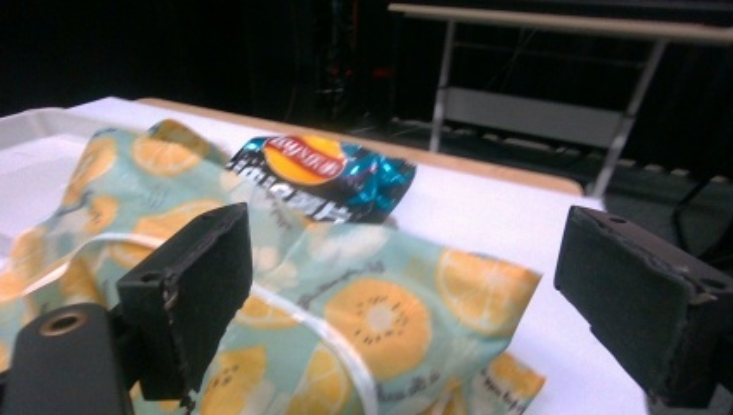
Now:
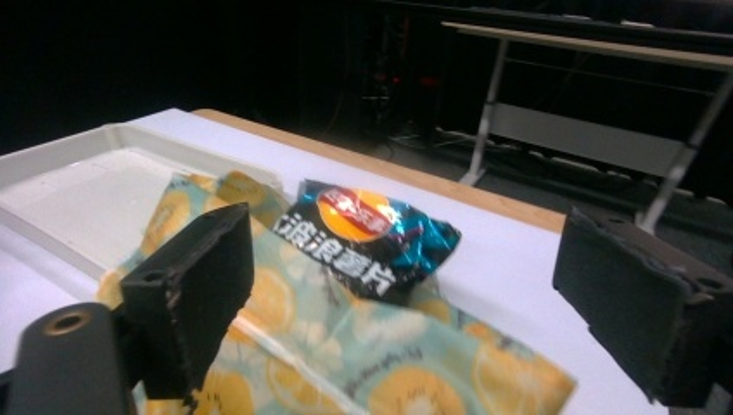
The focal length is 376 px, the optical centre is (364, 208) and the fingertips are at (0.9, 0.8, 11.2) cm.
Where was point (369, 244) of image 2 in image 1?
[321, 186]
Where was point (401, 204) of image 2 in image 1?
[353, 146]
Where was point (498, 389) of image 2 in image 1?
[465, 290]
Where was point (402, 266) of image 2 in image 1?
[357, 204]
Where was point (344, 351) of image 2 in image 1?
[300, 272]
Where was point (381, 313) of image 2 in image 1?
[338, 231]
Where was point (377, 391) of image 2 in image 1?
[335, 300]
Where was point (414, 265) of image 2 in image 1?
[369, 203]
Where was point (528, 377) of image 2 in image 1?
[494, 274]
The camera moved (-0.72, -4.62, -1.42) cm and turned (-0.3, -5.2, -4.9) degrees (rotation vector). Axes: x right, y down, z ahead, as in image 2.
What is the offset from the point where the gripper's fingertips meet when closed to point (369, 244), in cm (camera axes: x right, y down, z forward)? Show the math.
Same point in image 1: (321, 186)
Lens distortion: small
Without the rotation = (321, 186) rotated by (0.3, 5.2, 4.9) degrees = (357, 182)
Shift in y = 182 − 244 = -62 px
Pixels from centre = 182 − 208 = -26 px
Depth = (focal length × move down − pixels from centre × move ahead) / shift = (376 × (-4.62) − (-26) × (-1.42)) / (-62) = (-1737.12 − 36.92) / (-62) = -1774.04 / (-62) = 28.6 cm
Right of the camera = (x − centre x) × depth / focal length = (369 − 364) × 28.6 / 376 = 0.4 cm
Down from the camera = (y − centre y) × depth / focal length = (244 − 208) × 28.6 / 376 = 2.7 cm
From the fingertips = (right, down, depth) − fingertips = (0.4, 2.7, 28.6) − (0.9, 0.8, 11.2) = (-0.5, 1.9, 17.4) cm
Would closing now pinch that exact spot? no
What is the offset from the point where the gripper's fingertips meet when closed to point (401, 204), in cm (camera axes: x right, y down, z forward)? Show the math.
Same point in image 1: (353, 146)
Lens distortion: small
Without the rotation = (353, 146) rotated by (0.3, 5.2, 4.9) degrees = (393, 145)
Shift in y = 145 − 204 = -59 px
Pixels from centre = 145 − 208 = -63 px
Depth = (focal length × move down − pixels from centre × move ahead) / shift = (376 × (-4.62) − (-63) × (-1.42)) / (-59) = (-1737.12 − 89.46) / (-59) = -1826.58 / (-59) = 31.0 cm
Right of the camera = (x − centre x) × depth / focal length = (401 − 364) × 31.0 / 376 = 3.1 cm
Down from the camera = (y − centre y) × depth / focal length = (204 − 208) × 31.0 / 376 = -0.3 cm
From the fingertips = (right, down, depth) − fingertips = (3.1, -0.3, 31.0) − (0.9, 0.8, 11.2) = (2.2, -1.1, 19.8) cm
Would closing now pinch that exact spot? no
